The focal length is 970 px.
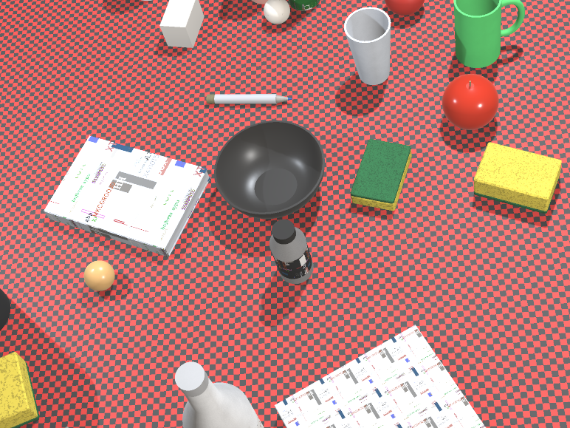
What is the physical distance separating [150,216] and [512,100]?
0.55 metres

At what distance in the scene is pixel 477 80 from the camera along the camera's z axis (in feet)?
4.46

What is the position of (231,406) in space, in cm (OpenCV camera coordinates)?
(-5.6, 20.1, 101.4)

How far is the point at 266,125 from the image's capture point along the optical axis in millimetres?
1407

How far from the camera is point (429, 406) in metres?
1.17

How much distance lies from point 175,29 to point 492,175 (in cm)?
56.7

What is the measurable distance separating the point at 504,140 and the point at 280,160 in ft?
1.06

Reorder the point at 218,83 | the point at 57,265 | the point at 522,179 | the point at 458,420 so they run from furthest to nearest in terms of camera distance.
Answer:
the point at 218,83 > the point at 57,265 > the point at 522,179 > the point at 458,420

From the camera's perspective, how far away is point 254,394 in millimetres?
1252

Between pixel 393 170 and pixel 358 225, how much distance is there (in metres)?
0.09

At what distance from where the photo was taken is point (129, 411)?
1.27 m

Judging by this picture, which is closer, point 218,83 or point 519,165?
point 519,165

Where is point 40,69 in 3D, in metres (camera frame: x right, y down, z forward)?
(-0.407, -0.239, 1.613)

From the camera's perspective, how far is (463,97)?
1351 mm

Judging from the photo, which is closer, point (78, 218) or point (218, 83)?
point (78, 218)

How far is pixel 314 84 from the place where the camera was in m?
1.50

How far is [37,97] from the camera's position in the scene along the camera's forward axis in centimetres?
158.2
